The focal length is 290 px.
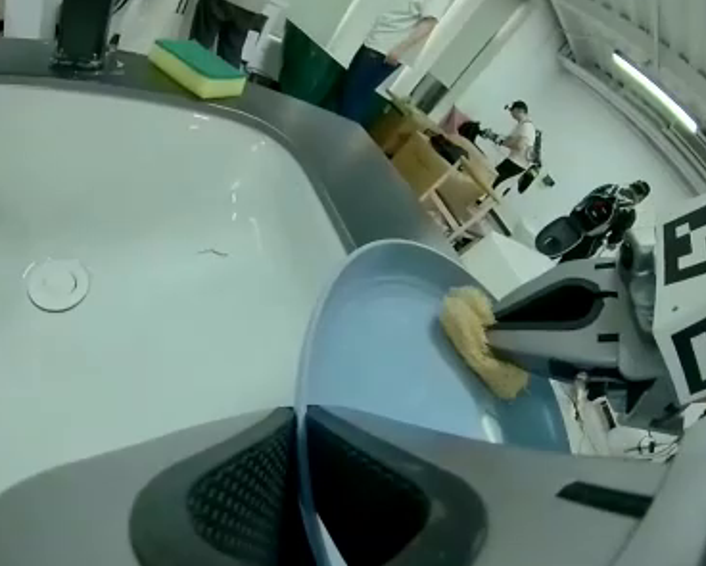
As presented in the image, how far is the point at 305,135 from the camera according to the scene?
1.003 feet

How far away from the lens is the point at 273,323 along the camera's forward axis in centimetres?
28.1

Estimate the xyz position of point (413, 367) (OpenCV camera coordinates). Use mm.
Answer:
(40, 54, 187)

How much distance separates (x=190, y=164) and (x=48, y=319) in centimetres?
20.4

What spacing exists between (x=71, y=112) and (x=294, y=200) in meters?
0.226

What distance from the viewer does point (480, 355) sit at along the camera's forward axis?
212mm

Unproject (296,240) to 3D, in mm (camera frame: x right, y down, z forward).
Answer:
(-54, -41, 273)

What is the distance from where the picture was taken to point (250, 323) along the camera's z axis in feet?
0.898

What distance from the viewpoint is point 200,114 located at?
22.7 centimetres

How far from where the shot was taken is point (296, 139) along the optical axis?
28.6 cm

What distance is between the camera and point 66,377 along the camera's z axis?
160 mm

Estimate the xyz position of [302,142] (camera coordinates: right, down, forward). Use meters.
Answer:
(-0.051, -0.152, 0.290)

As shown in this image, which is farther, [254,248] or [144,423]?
[254,248]

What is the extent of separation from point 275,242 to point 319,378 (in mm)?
184

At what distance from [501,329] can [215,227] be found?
11.22 inches

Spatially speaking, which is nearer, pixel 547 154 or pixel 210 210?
pixel 210 210

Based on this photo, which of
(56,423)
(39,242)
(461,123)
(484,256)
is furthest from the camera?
(461,123)

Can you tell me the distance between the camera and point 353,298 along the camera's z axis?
0.559ft

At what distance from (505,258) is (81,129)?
154.4 cm

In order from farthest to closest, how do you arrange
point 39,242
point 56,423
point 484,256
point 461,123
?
1. point 461,123
2. point 484,256
3. point 39,242
4. point 56,423

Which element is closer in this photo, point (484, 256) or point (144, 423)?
point (144, 423)

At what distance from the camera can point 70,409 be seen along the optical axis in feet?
0.499

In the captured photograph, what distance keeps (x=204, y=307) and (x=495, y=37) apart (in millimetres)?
4503
